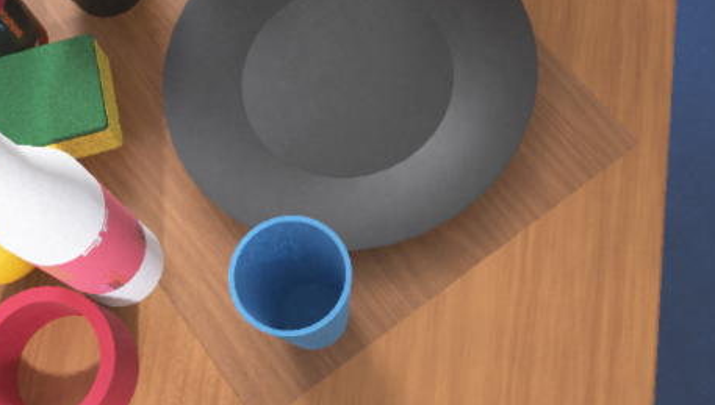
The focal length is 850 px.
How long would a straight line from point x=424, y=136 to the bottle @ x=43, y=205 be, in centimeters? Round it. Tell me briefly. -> They're about 27 centimeters apart.
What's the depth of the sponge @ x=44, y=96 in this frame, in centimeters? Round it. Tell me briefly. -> Close to 58 centimeters.
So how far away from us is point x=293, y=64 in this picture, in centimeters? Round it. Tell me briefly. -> Close to 61 centimeters.
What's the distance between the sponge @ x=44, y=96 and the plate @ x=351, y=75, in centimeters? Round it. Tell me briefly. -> About 21 centimeters apart.
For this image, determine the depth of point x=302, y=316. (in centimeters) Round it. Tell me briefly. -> Approximately 55 centimeters.
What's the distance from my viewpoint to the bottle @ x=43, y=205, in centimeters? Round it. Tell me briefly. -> 41 centimeters.
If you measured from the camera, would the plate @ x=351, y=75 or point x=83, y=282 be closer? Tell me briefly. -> point x=83, y=282
